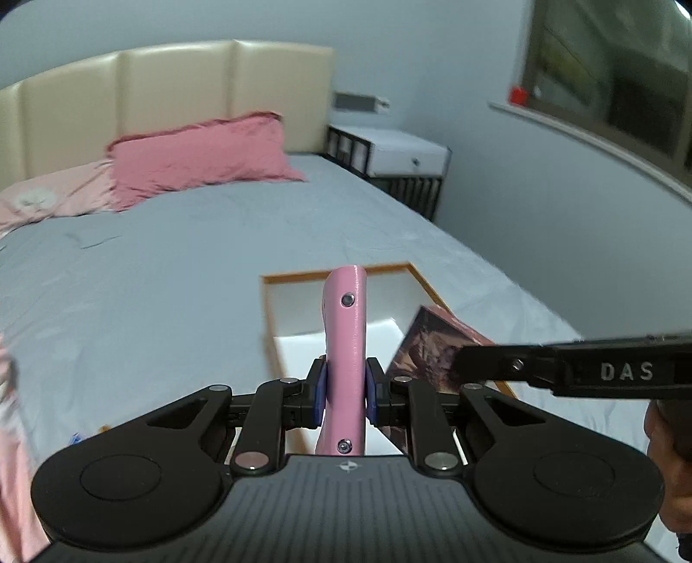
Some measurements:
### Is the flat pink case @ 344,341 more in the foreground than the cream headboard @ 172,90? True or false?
True.

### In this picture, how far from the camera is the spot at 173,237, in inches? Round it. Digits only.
27

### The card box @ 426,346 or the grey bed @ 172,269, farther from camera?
grey bed

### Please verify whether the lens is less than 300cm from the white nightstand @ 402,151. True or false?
True.

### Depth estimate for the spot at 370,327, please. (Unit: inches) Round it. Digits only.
20

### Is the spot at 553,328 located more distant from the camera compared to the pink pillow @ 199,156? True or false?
False.

